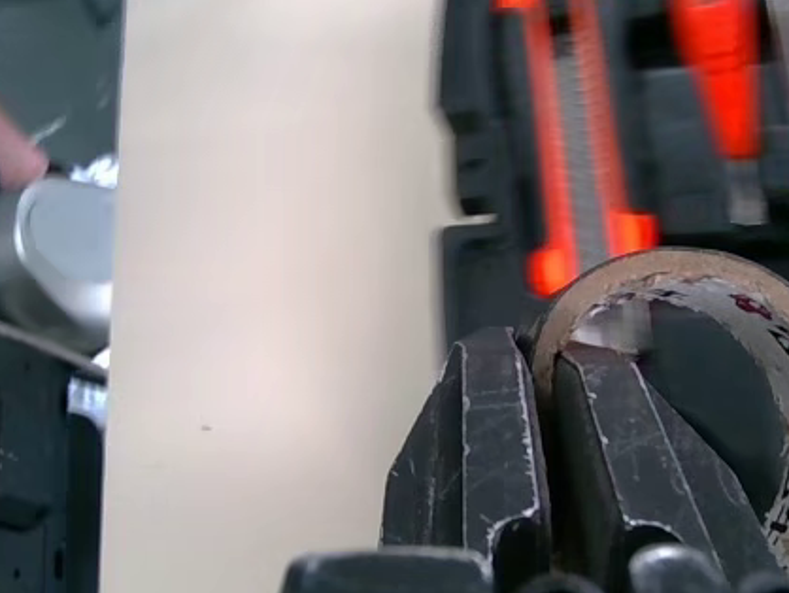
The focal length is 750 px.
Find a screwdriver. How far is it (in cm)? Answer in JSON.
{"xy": [712, 14], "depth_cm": 20.8}
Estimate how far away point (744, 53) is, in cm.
20.2
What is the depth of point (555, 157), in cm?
19.0
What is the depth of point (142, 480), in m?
0.195
